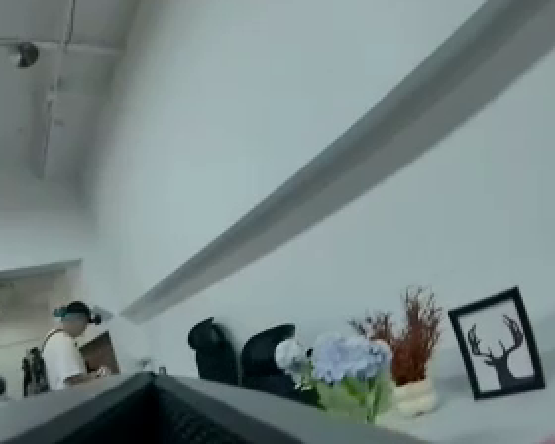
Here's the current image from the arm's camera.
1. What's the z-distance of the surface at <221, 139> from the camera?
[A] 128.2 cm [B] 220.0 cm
A
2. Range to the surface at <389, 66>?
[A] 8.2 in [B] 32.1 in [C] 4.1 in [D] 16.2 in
B
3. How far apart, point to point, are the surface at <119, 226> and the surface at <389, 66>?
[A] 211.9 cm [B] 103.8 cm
A
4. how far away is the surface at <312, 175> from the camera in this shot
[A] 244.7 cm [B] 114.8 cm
B
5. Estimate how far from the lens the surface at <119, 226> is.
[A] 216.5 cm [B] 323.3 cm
A
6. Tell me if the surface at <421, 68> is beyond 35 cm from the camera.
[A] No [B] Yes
B
